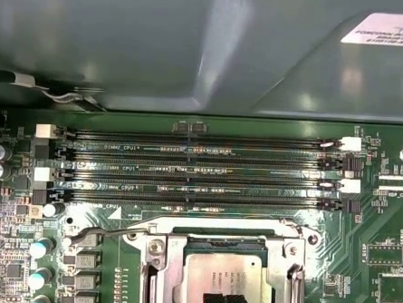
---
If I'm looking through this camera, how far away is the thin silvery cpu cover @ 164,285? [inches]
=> 6.9
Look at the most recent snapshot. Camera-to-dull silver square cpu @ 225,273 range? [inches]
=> 6.9
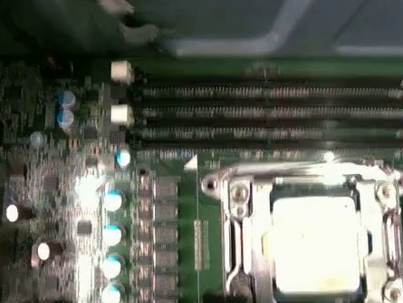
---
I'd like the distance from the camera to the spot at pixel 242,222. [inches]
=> 6.4
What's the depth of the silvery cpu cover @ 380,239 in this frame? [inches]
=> 6.4
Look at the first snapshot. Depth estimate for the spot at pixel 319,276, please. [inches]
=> 7.4
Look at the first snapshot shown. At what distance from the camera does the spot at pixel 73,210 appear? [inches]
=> 7.1
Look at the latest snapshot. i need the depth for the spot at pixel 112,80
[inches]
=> 6.4
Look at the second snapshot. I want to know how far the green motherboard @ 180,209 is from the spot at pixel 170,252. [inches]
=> 0.8
